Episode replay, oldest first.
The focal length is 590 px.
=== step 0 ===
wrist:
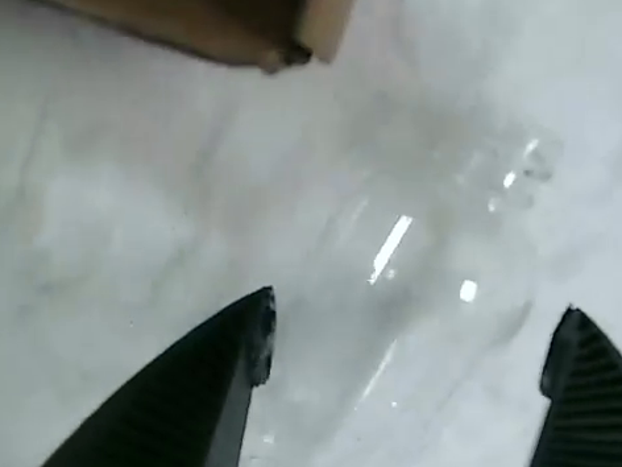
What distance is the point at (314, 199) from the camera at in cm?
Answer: 15.2 centimeters or so.
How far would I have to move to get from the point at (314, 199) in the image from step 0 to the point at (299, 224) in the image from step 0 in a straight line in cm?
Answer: About 0.8 centimeters, straight-line.
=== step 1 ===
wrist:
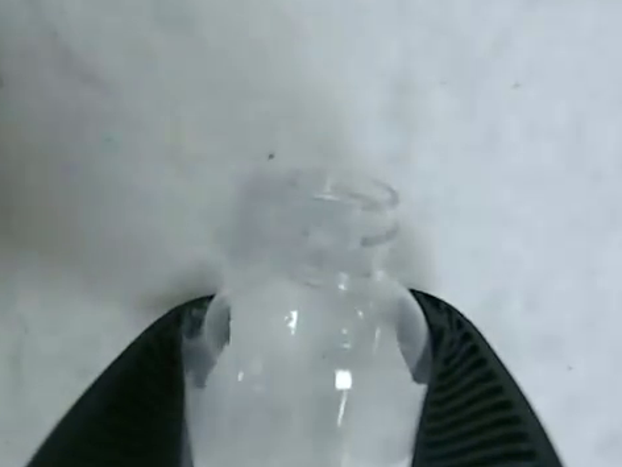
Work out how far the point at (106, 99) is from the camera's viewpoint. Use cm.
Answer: 12.7 centimeters from the camera.
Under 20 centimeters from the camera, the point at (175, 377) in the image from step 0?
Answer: yes
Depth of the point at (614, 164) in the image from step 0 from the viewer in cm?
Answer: Approximately 14.4 centimeters.
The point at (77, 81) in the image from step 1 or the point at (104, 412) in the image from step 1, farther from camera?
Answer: The point at (77, 81) in the image from step 1 is deeper.
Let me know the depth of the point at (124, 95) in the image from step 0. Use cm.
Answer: It's about 14.4 centimeters away.
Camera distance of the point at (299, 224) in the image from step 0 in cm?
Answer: That's 15.5 centimeters.
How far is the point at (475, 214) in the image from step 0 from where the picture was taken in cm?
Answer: It's roughly 15.1 centimeters from the lens.
